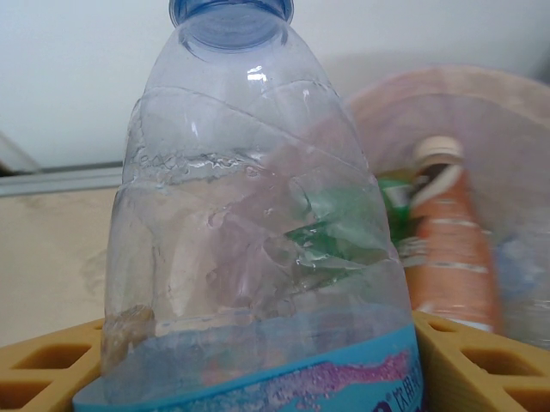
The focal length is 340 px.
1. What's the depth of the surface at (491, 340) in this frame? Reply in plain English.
About 2.8 in from the camera.
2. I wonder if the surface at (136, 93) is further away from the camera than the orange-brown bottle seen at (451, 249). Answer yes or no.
Yes.
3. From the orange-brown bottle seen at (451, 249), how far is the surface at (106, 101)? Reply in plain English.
Somewhere around 21.8 in.
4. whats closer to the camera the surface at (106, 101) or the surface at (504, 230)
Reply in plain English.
Going with the surface at (504, 230).
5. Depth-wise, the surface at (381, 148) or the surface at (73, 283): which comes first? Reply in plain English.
Closer: the surface at (381, 148)
